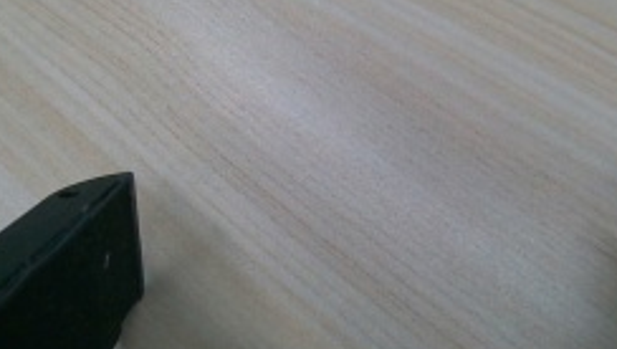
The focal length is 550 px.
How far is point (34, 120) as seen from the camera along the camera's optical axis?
0.119 m

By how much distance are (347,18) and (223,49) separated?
1.15 inches

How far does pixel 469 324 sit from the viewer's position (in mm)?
96

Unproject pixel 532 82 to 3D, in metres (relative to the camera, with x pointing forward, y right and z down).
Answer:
(0.116, 0.049, -0.020)

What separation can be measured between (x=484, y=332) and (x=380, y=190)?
0.105 feet

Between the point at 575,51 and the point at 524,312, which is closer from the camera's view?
the point at 524,312

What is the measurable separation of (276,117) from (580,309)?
69 millimetres

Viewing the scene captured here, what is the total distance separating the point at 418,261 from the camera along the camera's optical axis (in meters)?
0.101

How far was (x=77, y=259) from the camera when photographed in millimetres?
67

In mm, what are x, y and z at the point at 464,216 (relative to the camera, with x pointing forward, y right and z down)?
(104, 30, 8)

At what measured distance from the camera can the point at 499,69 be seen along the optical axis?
11.7 centimetres

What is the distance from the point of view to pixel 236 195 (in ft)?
0.357

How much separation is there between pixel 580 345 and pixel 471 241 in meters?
0.025

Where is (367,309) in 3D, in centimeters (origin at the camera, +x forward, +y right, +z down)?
(9.8, 1.1, 2.4)

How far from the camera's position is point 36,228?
2.58 inches

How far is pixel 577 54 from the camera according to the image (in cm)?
11.8

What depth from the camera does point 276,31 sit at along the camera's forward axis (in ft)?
0.411

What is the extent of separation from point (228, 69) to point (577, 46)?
0.257ft

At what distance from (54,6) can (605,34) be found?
129 mm
